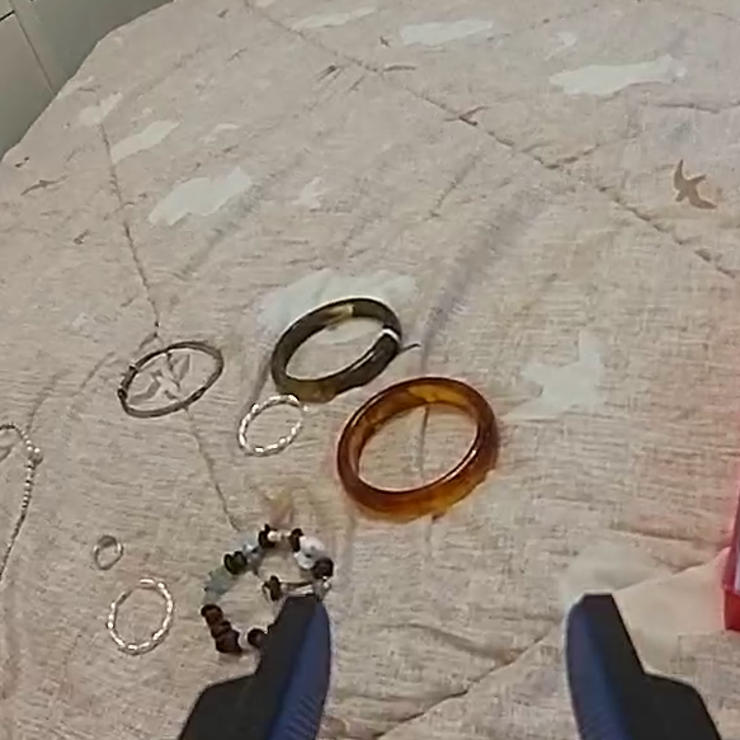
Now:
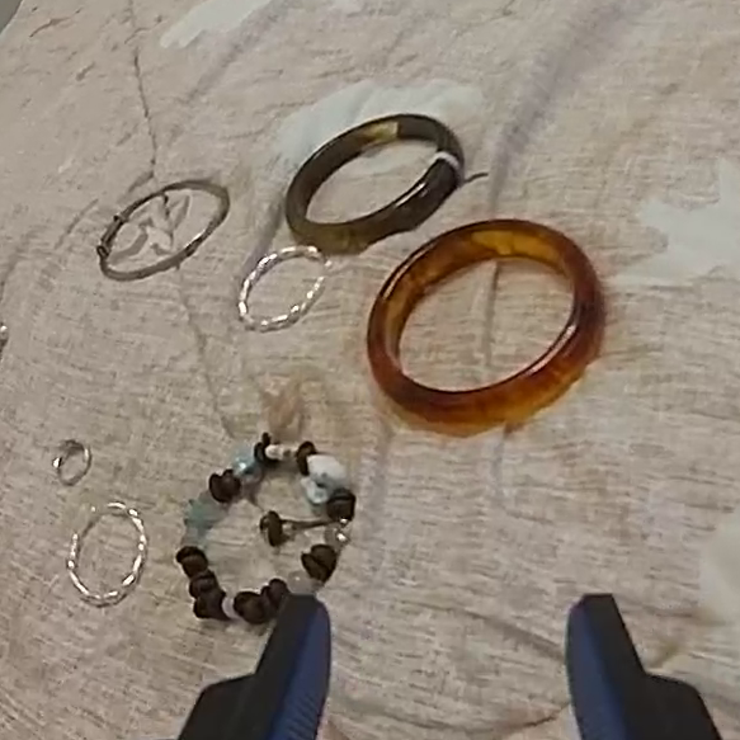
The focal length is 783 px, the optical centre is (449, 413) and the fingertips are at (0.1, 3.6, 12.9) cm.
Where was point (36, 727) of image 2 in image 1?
out of view
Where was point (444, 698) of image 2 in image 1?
[398, 680]
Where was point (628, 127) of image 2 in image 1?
[519, 309]
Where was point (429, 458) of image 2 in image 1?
[382, 536]
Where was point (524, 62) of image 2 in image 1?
[447, 260]
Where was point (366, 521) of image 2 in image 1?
[341, 577]
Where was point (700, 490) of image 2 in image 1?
[558, 543]
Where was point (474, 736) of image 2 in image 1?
[418, 703]
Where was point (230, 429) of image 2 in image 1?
[237, 524]
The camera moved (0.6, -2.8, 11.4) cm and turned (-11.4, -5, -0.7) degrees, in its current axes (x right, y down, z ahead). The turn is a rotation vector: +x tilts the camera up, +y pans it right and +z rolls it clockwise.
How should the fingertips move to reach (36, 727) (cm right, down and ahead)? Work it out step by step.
In image 1: out of view, so can't triangulate
Depth by eye ~ 23.0 cm
Right of the camera ~ -14.5 cm
Down from the camera ~ 11.0 cm
Offset = (right, down, depth) - fingertips = (-14.5, 11.0, 23.0) - (0.1, 3.6, 12.9) = (-14.6, 7.4, 10.1) cm
Would closing now pinch that exact spot? no
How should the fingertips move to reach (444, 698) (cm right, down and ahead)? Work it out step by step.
In image 1: (398, 680)
Lens distortion: small
With the camera's turn undone = (398, 680) rotated by (11.4, 5, 0.7) degrees = (465, 514)
Parallax in y = 514 - 698 = -184 px
Pixels from centre = 514 - 413 = 101 px
Depth = (focal length * move down - pixels from centre * move ahead) / parallax = (783 * (-2.8) - 101 * 11.4) / (-184) = (-2192.4 - 1151.4) / (-184) = -3343.8 / (-184) = 18.2 cm
Right of the camera ~ -0.1 cm
Down from the camera ~ 6.9 cm
Offset = (right, down, depth) - fingertips = (-0.1, 6.9, 18.2) - (0.1, 3.6, 12.9) = (-0.2, 3.3, 5.3) cm
Would closing now pinch that exact spot? no
